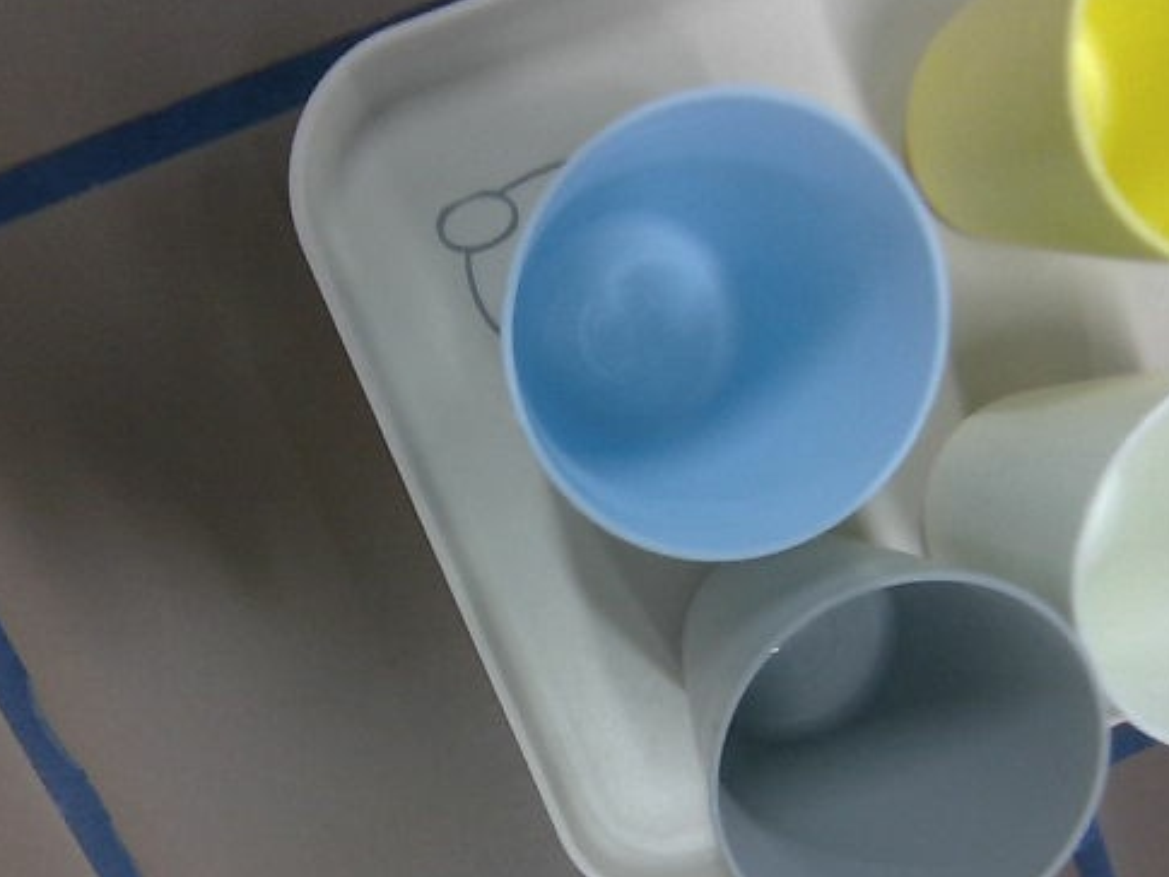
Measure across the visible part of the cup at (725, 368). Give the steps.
Real span ≈ 7.5 cm
Edges: (725, 87), (725, 557)
Apparent span = 557 − 87 = 470 px
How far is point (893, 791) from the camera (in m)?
0.244
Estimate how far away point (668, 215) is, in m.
0.234
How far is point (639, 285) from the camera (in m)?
0.244
